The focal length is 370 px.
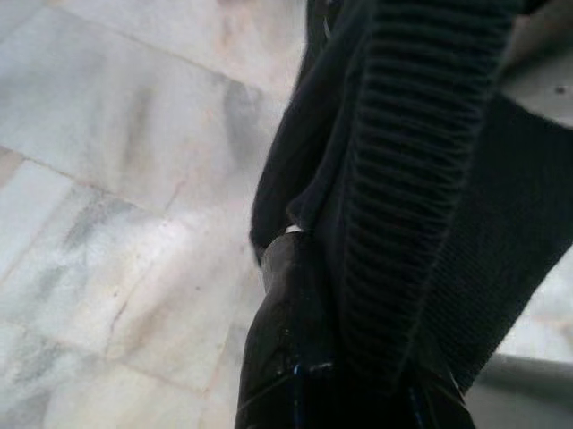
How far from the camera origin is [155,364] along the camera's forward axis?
61.8cm

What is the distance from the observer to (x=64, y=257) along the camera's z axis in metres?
0.65

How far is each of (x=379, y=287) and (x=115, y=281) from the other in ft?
2.22

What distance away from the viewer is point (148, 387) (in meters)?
0.61

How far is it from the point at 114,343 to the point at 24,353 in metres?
0.15

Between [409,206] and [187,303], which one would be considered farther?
[187,303]

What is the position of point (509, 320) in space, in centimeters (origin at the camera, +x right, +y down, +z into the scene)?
(5.1, 2.5, 8.5)

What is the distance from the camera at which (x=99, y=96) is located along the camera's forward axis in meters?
0.72

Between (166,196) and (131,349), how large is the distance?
10.87 inches

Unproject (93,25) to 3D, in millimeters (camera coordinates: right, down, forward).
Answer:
(-412, -399, 760)

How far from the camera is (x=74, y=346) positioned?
2.036ft

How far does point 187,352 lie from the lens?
62.3 cm

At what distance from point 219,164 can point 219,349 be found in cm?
33.9

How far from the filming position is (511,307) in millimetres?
84

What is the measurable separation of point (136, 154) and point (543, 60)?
0.69m

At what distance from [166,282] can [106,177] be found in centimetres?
23.2

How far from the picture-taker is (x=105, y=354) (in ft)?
2.03

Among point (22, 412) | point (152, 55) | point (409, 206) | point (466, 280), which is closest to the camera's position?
point (409, 206)

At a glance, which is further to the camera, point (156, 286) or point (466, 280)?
point (156, 286)

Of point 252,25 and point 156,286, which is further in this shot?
point 252,25

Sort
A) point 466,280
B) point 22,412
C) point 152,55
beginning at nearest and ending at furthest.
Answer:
point 466,280 → point 22,412 → point 152,55

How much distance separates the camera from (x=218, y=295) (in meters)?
0.65

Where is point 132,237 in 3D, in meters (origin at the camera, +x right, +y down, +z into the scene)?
(-0.286, 0.040, 0.663)
